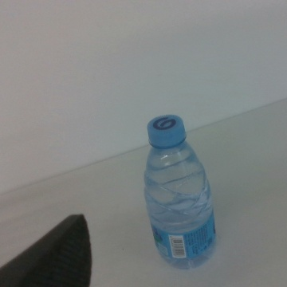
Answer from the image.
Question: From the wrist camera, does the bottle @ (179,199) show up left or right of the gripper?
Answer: Left, that's it.

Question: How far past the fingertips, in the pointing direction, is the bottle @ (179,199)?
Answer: About 7.1 inches along the axis.

